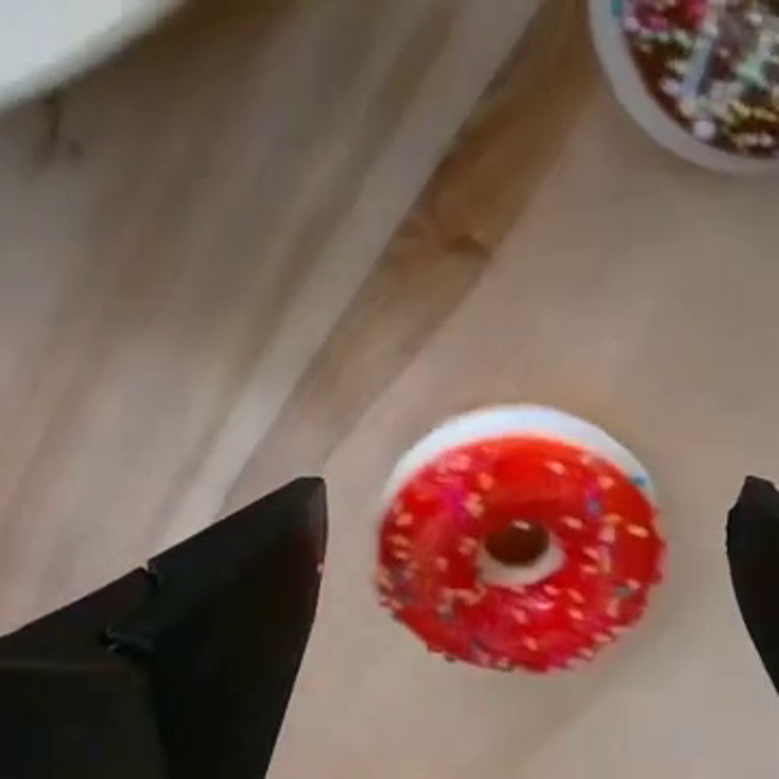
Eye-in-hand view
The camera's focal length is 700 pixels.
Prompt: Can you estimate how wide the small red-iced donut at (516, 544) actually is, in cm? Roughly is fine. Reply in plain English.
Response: A grasp on the small red-iced donut at (516, 544) requires a jaw opening of about 5 cm.

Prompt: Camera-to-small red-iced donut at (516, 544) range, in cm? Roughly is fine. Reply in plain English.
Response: In this image, the depth of the small red-iced donut at (516, 544) is roughly 12 cm.

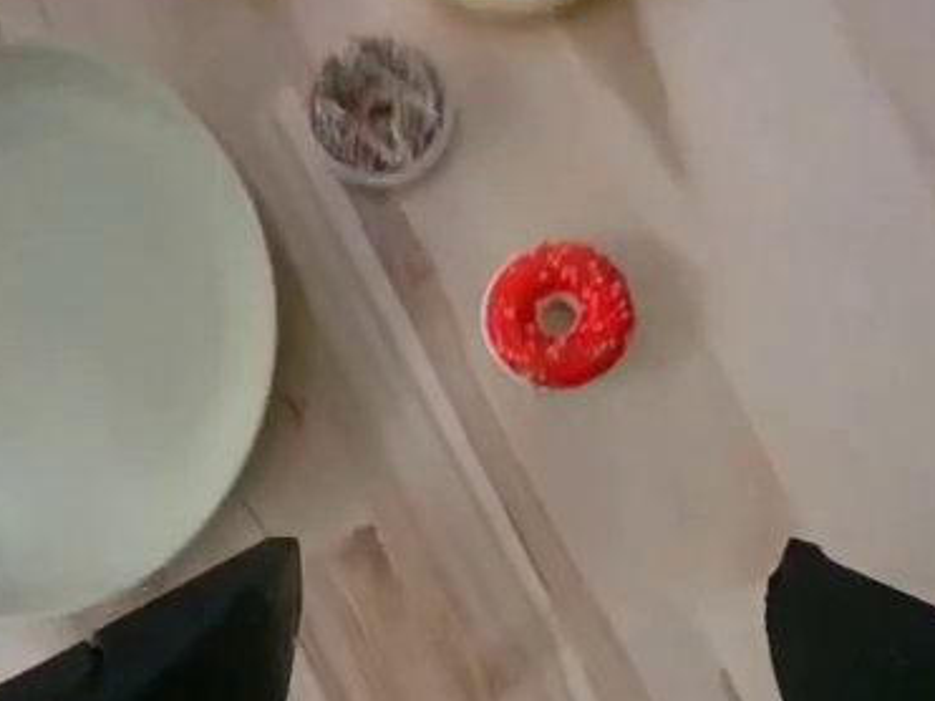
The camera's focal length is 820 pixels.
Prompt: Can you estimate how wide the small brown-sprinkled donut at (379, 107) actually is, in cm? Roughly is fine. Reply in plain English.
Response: A grasp on the small brown-sprinkled donut at (379, 107) requires a jaw opening of about 5 cm.

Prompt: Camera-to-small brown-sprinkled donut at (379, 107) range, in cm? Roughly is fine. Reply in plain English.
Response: In this image, the depth of the small brown-sprinkled donut at (379, 107) is roughly 29 cm.

